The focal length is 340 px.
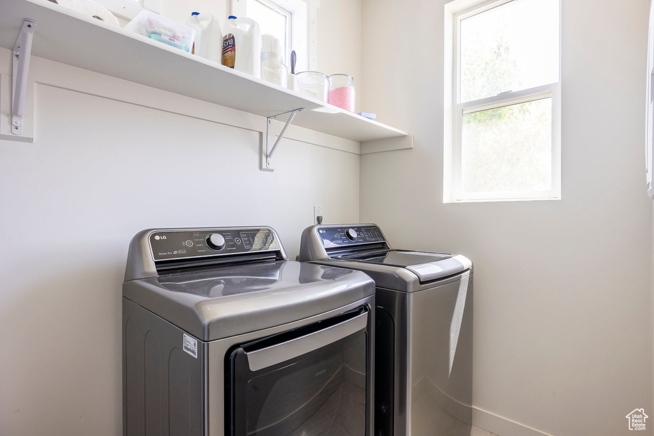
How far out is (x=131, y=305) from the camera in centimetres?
106

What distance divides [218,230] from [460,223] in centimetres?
128

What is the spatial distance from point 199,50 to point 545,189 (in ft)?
5.58

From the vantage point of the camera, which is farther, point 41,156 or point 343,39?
point 343,39

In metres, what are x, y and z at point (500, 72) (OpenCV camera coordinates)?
(0.96, -0.81, 1.87)

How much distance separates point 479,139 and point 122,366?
2007 mm

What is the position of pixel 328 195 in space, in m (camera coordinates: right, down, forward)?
(0.01, -0.14, 2.07)

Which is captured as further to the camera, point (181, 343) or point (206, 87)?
point (206, 87)

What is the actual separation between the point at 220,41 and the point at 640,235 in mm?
1828

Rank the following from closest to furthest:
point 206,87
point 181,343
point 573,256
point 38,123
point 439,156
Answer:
point 181,343 < point 38,123 < point 206,87 < point 573,256 < point 439,156

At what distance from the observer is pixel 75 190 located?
3.69 feet

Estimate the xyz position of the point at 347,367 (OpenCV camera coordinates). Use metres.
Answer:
(0.06, 0.47, 1.06)

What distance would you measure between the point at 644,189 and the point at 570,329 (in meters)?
0.67

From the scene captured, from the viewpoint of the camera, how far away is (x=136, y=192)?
1.27 meters

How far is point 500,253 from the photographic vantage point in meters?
1.73

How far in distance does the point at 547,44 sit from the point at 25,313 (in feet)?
8.06

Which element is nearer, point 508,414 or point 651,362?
point 651,362

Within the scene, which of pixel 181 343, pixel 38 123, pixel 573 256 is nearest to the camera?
pixel 181 343

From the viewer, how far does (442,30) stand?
76.9 inches

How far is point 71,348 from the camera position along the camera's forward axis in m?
1.11

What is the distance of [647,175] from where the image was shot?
981 millimetres

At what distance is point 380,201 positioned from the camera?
220cm

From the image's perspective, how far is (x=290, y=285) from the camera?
0.95 meters
